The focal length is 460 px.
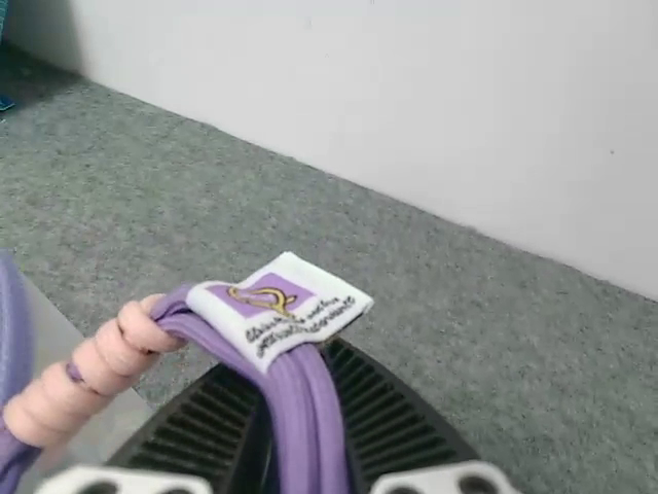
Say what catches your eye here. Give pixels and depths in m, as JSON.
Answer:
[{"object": "purple woven strap", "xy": [298, 391], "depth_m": 0.089}, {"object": "small white label", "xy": [278, 304], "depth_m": 0.109}]

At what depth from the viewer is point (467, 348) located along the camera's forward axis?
1.254ft

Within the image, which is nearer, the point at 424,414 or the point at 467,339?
the point at 424,414

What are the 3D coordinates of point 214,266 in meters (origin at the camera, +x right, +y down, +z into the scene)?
(-0.107, 0.016, 0.399)

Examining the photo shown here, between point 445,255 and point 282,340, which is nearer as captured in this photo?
point 282,340

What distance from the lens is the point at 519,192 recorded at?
0.435 m

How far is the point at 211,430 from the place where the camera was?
0.084 meters

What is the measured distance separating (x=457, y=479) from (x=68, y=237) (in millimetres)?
413

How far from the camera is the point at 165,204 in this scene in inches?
17.29

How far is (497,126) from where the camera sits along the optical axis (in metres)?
0.401

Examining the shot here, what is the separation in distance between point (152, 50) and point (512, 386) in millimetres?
480

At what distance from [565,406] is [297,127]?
0.355 meters

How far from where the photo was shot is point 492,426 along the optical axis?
0.342 metres

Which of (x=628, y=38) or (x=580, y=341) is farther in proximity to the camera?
(x=580, y=341)

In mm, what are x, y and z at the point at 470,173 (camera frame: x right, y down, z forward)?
(125, -70, 441)

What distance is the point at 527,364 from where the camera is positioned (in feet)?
1.245

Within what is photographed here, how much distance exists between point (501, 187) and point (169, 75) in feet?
1.214

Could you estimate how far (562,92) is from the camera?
1.192ft
